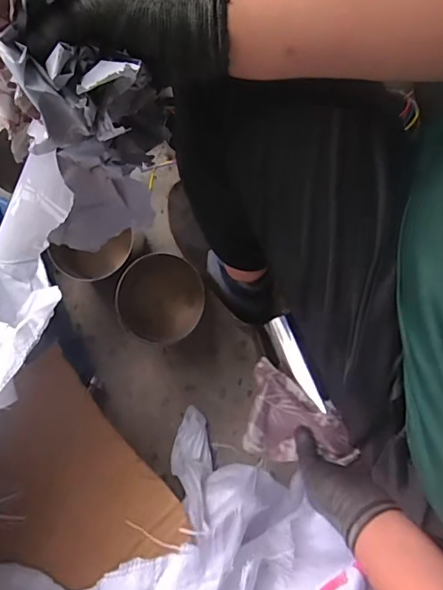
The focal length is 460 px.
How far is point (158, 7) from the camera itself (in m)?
0.272

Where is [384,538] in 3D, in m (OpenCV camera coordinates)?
(0.160, 0.229, 0.542)

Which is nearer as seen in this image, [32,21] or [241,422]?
[32,21]

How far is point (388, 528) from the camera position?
0.543 metres

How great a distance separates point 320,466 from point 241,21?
511 mm

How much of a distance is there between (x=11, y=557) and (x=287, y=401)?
0.393 metres

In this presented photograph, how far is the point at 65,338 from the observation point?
79.0cm

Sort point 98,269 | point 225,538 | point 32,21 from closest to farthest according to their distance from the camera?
point 32,21, point 225,538, point 98,269

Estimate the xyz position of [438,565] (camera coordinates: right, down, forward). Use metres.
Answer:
(0.190, 0.226, 0.489)

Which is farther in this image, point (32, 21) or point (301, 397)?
point (301, 397)

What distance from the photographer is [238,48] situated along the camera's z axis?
302 mm

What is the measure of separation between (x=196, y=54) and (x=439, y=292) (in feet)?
0.760

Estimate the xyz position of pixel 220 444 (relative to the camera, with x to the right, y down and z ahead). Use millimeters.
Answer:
(-4, 222, 824)

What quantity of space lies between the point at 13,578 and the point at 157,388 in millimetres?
287

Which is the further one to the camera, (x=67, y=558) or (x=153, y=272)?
(x=153, y=272)

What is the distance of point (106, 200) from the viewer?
46.9 centimetres

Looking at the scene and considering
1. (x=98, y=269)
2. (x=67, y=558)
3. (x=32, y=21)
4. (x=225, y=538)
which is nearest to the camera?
(x=32, y=21)

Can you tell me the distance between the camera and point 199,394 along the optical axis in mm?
820

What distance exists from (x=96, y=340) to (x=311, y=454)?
1.243ft

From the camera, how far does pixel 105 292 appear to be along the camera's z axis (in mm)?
815

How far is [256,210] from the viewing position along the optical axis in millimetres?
447

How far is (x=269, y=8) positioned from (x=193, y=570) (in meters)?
0.555

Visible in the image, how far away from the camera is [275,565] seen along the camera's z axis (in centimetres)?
66.7
